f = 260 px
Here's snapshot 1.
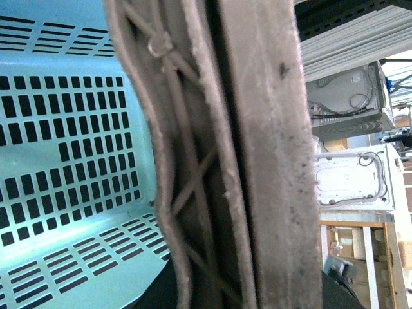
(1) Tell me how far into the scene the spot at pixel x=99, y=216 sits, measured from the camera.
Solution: 31.9cm
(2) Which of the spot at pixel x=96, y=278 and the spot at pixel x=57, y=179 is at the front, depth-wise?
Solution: The spot at pixel x=96, y=278
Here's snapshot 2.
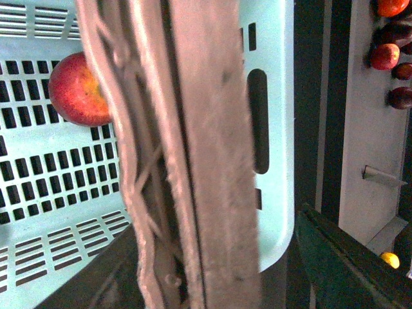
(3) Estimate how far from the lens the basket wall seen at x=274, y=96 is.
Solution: 24.4cm
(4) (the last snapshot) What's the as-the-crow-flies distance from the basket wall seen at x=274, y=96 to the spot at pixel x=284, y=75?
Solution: 2.1cm
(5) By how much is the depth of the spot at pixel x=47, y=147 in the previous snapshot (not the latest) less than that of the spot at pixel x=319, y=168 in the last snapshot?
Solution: 25.6cm
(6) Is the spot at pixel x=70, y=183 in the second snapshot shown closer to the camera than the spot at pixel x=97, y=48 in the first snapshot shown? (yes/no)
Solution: No
